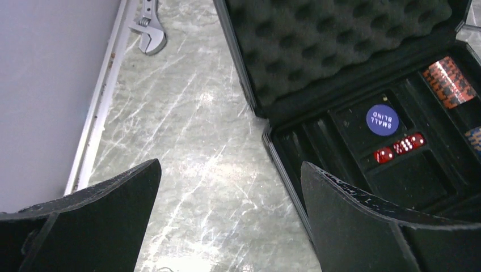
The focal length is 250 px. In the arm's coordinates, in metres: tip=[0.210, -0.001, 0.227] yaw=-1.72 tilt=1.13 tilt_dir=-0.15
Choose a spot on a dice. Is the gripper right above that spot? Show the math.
Dice: pixel (383, 154)
Where the gripper would land: (237, 185)
Error right in the picture ≈ 0.210 m
Error up in the picture ≈ 0.045 m
Picture right, in the arm's axes = (cos(yaw), sin(yaw)) = (cos(-1.72), sin(-1.72)) = (-0.149, -0.989)
Picture up, in the arm's axes = (-sin(yaw), cos(yaw)) = (0.989, -0.149)
Move = error right * picture right + error up * picture up = 0.210 * (-0.149, -0.989) + 0.045 * (0.989, -0.149) = (0.013, -0.214) m
Target = tip + move = (0.210, -0.001) + (0.013, -0.214) = (0.223, -0.215) m
Length of the move = sqrt(0.013^2 + (-0.214)^2) = 0.214 m
Lined up (within 0.02 m)? 0.214 >= 0.02, so no
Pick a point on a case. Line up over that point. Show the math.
Case: pixel (358, 71)
Where the gripper would land: (237, 185)
Error right in the picture ≈ 0.163 m
Error up in the picture ≈ 0.149 m
Picture right, in the arm's axes = (cos(yaw), sin(yaw)) = (cos(-1.72), sin(-1.72)) = (-0.149, -0.989)
Picture up, in the arm's axes = (-sin(yaw), cos(yaw)) = (0.989, -0.149)
Move = error right * picture right + error up * picture up = 0.163 * (-0.149, -0.989) + 0.149 * (0.989, -0.149) = (0.123, -0.183) m
Target = tip + move = (0.210, -0.001) + (0.123, -0.183) = (0.333, -0.184) m
Length of the move = sqrt(0.123^2 + (-0.183)^2) = 0.220 m
Lined up to begin with (within 0.02 m)? 0.220 >= 0.02, so no
